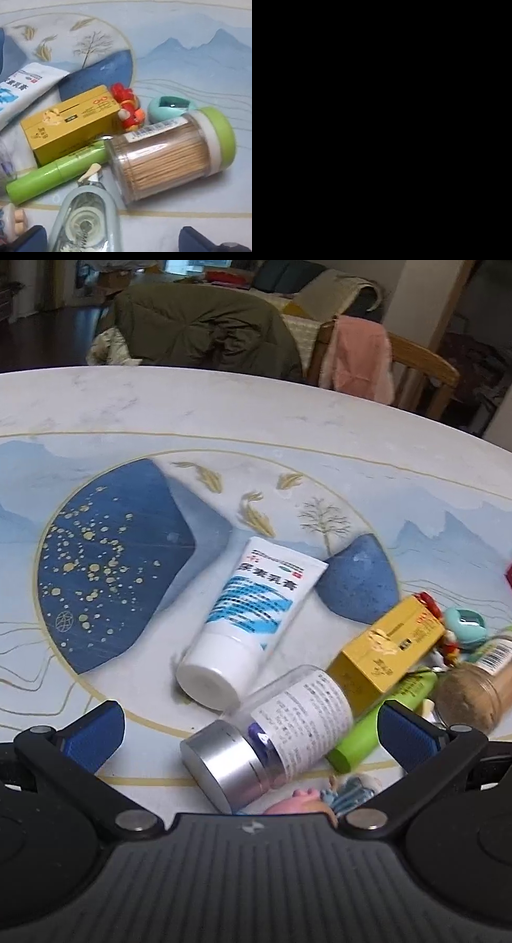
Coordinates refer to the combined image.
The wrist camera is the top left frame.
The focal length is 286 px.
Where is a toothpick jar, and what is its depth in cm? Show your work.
Location: (170, 156)
Endpoints: (113, 172), (233, 129)
Size in the image = √((233 − 113)² + (172 − 129)²) = 127 px
True size ≈ 8.3 cm
Distance = focal length × true size / size in the image = 286 × 8.3 / 127 = 18.7 cm
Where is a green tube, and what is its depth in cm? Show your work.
Location: (55, 175)
Endpoints: (52, 162), (63, 184)
Size in the image = √((63 − 52)² + (184 − 162)²) = 25 px
True size ≈ 1.8 cm
Distance = focal length × true size / size in the image = 286 × 1.8 / 25 = 20.6 cm
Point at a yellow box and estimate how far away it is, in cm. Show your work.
Location: (75, 126)
Endpoints: (28, 144), (119, 104)
Size in the image = √((119 − 28)² + (144 − 104)²) = 99 px
True size ≈ 7.2 cm
Distance = focal length × true size / size in the image = 286 × 7.2 / 99 = 20.8 cm
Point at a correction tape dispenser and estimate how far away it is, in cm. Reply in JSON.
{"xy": [84, 248], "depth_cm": 17.3}
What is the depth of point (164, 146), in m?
0.174
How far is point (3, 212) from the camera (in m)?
0.177
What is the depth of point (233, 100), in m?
0.242
